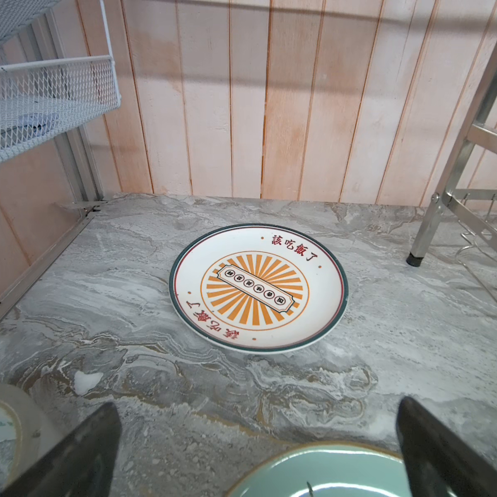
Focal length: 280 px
Q: Of the two sideways gaps around the pale green plate at pixel (344, 470), is the gap to the left border the smaller one?
(A) no (B) yes
A: (A) no
Q: If the camera rolled a half turn around its lens axis, which side of the image would the pale green plate at pixel (344, 470) be on, left or right?
(A) right (B) left
A: (B) left
